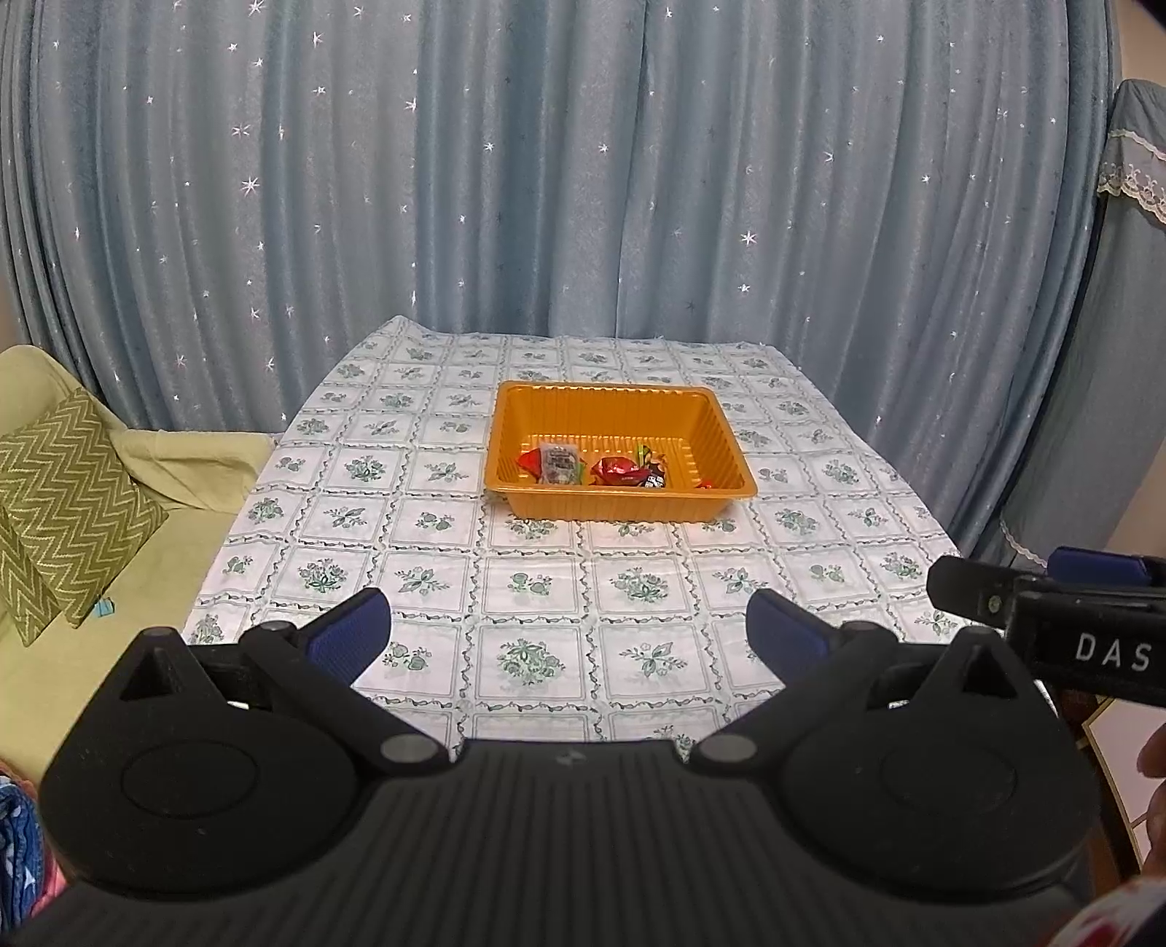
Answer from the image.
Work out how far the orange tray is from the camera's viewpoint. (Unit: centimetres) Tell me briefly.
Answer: Looks like 64.3 cm.
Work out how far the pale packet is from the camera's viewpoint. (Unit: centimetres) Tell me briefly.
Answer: Looks like 59.0 cm.
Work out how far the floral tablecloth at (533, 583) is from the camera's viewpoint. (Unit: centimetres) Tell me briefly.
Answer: Looks like 49.4 cm.
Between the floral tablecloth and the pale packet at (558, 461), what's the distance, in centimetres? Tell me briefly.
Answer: They're about 15.0 cm apart.
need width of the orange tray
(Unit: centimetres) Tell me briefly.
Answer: Approximately 27.7 cm.
